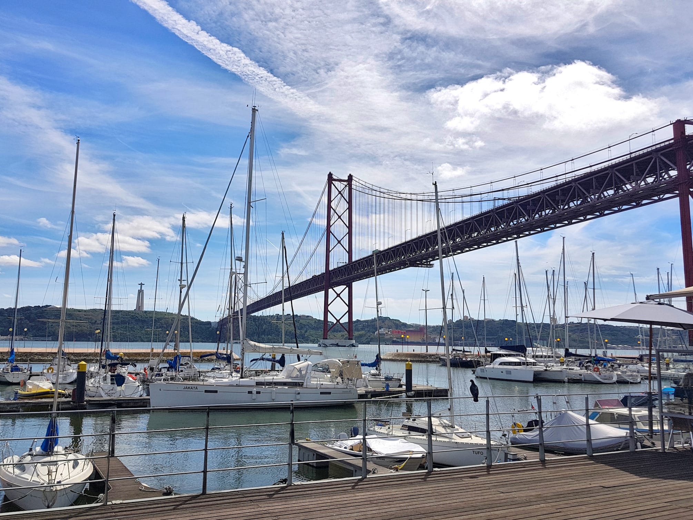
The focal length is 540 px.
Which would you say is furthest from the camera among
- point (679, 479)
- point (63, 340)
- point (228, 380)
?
point (228, 380)

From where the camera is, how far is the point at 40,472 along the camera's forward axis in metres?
9.72

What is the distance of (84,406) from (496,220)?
3402cm

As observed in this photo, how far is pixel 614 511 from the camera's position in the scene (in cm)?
543

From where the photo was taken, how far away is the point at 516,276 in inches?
1930

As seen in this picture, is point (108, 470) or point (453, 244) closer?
point (108, 470)

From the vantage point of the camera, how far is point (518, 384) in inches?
1613

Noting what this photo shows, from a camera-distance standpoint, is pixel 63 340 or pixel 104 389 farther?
pixel 104 389

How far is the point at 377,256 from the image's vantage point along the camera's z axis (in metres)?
58.5

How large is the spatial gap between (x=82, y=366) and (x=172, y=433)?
5352mm

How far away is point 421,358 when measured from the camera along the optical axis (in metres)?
74.5

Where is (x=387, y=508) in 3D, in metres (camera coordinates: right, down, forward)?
(0.43, 2.57, 5.56)

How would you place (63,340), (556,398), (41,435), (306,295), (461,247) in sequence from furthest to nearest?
(306,295)
(461,247)
(556,398)
(41,435)
(63,340)

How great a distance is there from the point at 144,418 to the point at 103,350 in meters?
19.6

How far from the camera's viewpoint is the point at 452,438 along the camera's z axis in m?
13.4

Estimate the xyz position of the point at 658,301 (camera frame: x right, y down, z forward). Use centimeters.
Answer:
(607, 81, 1045)

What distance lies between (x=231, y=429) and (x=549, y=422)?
12.9 m

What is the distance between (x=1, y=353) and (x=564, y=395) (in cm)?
6366

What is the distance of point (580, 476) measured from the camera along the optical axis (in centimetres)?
682

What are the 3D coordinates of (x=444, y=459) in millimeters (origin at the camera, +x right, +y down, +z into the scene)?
(2383, 4834, 13002)

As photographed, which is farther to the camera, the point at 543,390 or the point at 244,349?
the point at 543,390

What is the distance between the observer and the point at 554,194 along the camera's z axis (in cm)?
4037

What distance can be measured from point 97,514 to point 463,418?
1769 cm
